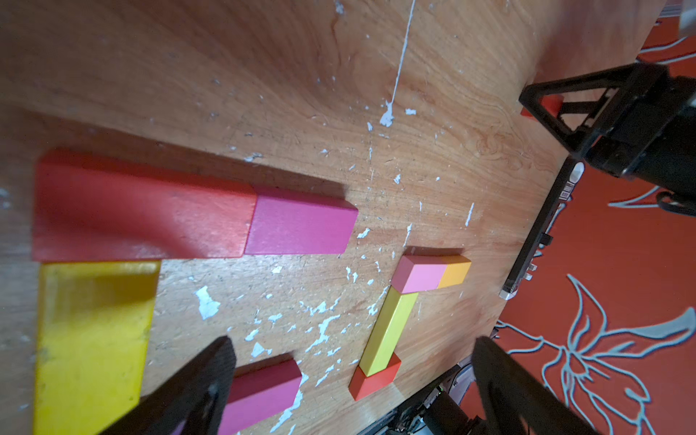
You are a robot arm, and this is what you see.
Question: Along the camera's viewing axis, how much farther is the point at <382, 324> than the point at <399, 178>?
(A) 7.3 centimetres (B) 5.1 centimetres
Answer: B

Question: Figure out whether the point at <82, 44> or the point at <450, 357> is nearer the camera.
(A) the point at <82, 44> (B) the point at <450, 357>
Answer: A

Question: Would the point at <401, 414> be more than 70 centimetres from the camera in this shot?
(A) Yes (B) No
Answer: B

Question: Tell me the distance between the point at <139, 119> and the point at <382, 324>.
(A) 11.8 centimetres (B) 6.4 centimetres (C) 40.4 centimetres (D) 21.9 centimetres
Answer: D

